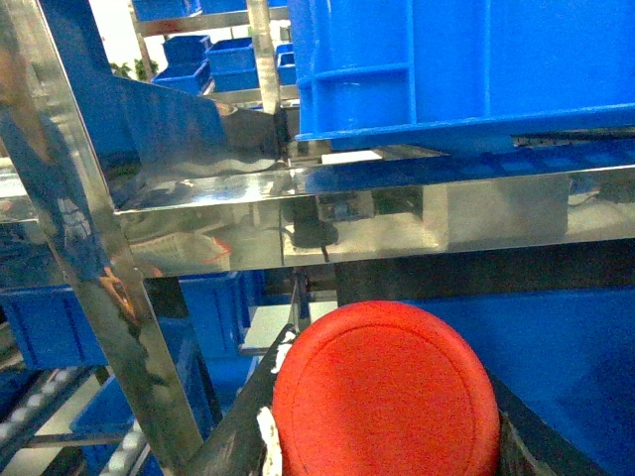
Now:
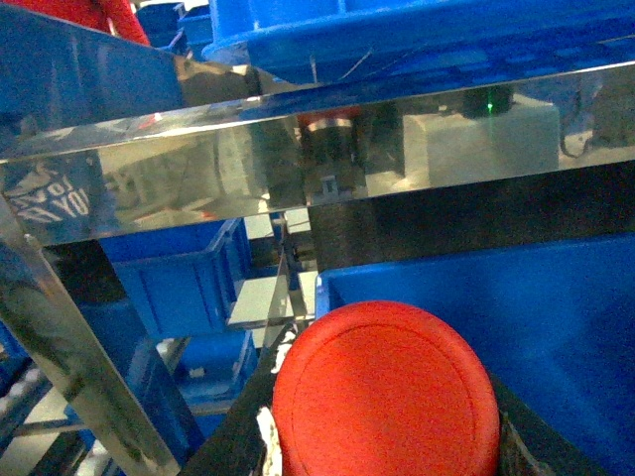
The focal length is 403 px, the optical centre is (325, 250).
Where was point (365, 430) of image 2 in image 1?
moved
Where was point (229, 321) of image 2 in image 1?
[242, 346]
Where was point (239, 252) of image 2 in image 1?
[254, 280]
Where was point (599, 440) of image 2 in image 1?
out of view
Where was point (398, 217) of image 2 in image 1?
[415, 260]
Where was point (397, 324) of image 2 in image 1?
moved
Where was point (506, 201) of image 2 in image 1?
[516, 251]
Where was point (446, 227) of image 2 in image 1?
[459, 272]
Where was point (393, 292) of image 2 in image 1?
hidden
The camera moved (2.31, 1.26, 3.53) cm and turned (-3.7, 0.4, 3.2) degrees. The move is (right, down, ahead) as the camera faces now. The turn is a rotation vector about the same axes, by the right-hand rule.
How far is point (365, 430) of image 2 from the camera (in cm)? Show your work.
Match in image 1: it moved, so can't triangulate
Estimated depth ≈ 7.1 cm
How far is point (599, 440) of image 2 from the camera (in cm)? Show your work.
Match in image 1: out of view, so can't triangulate
Estimated depth ≈ 43.1 cm
